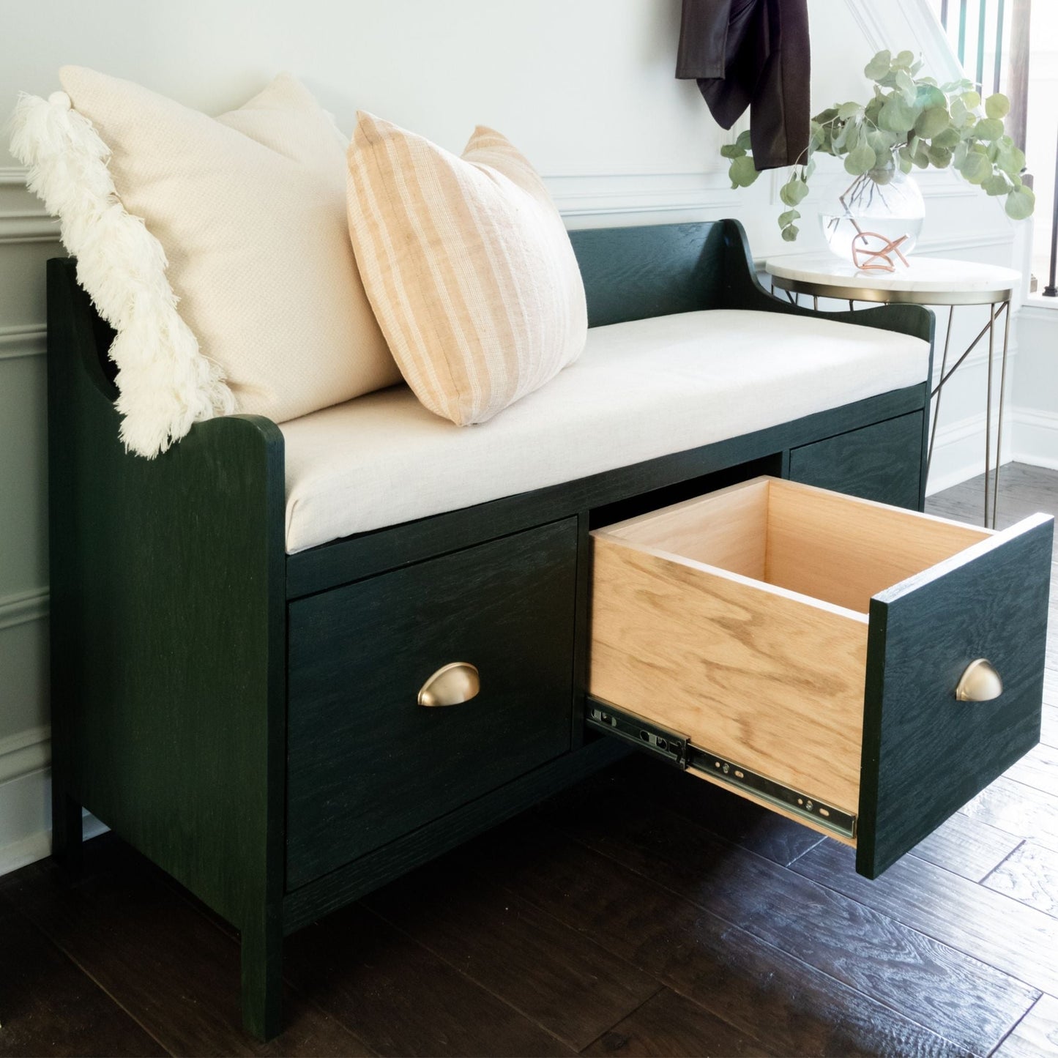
the striped tan pillow @ column 463, row 268 → the cream waffle throw pillow @ column 213, row 251 length: 0.28 m
dist the drawer rail hardware @ column 714, row 766 to the cream seat cushion @ column 587, row 415: 0.45 m
estimated depth of the drawer wooden box @ column 823, row 652: 1.99 m
